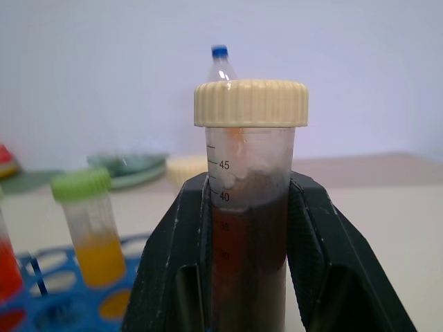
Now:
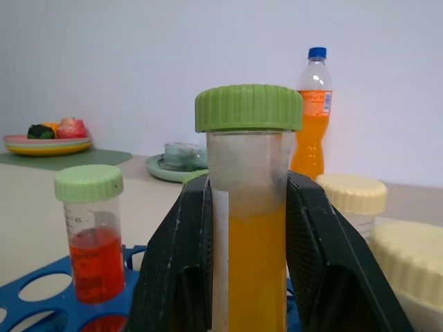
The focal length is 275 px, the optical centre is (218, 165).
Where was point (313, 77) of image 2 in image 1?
[219, 72]
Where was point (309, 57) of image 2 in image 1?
[213, 55]
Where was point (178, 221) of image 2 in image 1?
on the gripper
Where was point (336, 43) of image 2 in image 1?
[237, 41]
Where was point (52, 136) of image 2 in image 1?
out of view
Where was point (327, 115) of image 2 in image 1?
hidden
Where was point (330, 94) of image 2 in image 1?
hidden
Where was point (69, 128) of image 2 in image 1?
out of view
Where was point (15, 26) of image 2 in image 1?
out of view
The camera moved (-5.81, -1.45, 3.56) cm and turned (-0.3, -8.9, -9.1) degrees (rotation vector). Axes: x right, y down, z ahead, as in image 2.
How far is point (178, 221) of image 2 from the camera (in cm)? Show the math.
In image 1: it moves with the camera, so can't triangulate
Estimated depth ≈ 6.8 cm
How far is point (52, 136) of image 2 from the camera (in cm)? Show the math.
In image 1: out of view, so can't triangulate
Estimated depth ≈ 73.1 cm
